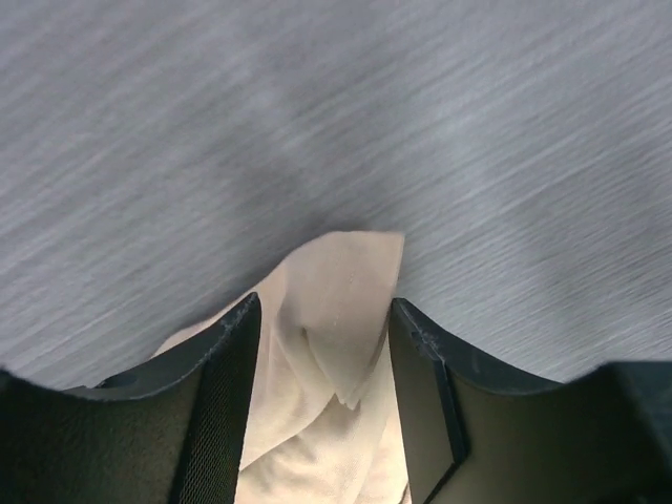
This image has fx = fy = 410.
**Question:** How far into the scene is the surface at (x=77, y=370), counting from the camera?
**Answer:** Around 0.220 metres

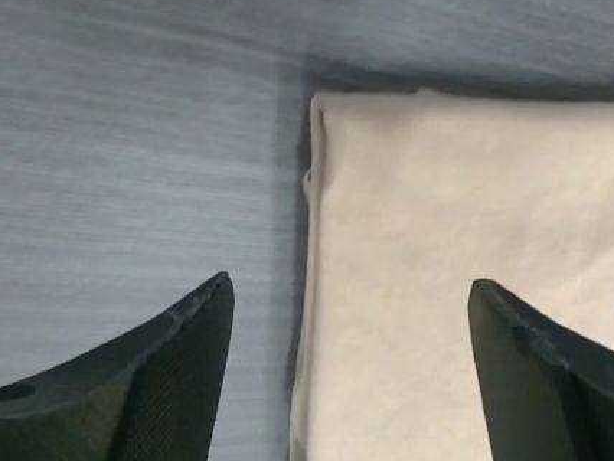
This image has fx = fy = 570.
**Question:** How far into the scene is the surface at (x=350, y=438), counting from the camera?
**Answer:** Around 0.253 metres

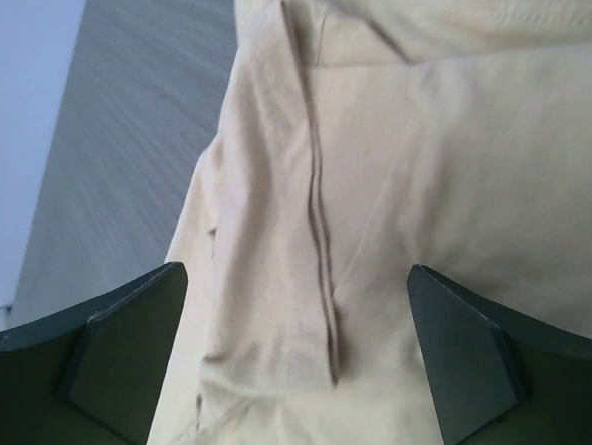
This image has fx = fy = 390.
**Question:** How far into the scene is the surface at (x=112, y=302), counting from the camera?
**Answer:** Around 0.099 metres

